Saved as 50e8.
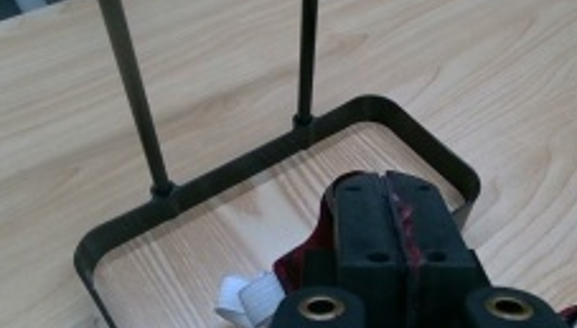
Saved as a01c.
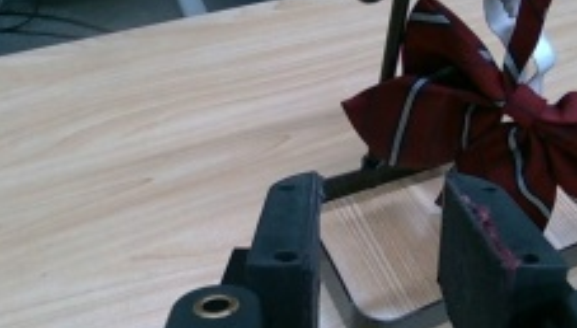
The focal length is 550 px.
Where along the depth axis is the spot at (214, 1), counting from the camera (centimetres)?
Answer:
Around 172.0 cm.
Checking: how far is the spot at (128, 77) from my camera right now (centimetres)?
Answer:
Around 43.9 cm.
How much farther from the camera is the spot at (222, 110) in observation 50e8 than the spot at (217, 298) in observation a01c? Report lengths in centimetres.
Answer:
30.2 cm.
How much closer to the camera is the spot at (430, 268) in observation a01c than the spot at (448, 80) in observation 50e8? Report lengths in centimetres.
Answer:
8.9 cm.
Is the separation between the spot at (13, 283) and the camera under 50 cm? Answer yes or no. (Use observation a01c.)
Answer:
Yes.
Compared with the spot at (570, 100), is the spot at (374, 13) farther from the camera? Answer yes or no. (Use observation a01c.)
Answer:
Yes.
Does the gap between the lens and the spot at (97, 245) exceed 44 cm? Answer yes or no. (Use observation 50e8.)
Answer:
No.
